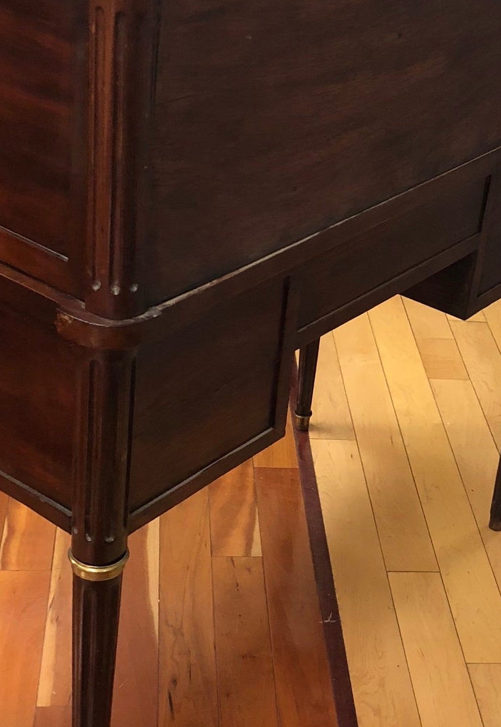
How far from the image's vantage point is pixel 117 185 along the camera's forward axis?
103 centimetres

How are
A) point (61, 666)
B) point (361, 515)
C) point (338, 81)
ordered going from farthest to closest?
point (361, 515) → point (61, 666) → point (338, 81)

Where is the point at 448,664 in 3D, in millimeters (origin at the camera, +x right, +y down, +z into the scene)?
(314, 477, 1976)

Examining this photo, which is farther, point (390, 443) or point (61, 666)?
point (390, 443)

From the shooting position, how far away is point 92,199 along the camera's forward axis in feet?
3.47

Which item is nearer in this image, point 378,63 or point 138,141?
point 138,141

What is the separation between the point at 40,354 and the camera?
123cm

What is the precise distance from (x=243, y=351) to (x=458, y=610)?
928 mm

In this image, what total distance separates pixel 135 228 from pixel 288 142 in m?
0.23

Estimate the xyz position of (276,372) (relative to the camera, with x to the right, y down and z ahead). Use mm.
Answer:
(30, 9, 1416)

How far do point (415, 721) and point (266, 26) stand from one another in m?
1.16

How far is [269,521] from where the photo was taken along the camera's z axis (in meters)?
2.24

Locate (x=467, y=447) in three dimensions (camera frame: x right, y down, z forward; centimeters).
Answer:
(44, 17, 250)

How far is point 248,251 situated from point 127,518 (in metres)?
0.31

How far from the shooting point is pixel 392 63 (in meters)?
1.32

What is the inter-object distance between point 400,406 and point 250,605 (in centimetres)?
72

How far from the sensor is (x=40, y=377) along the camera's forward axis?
125cm

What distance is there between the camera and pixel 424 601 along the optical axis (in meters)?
2.10

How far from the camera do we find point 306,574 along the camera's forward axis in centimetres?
213

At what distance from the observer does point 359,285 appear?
152cm

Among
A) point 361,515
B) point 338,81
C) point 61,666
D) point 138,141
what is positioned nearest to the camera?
point 138,141

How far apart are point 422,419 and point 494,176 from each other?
956mm
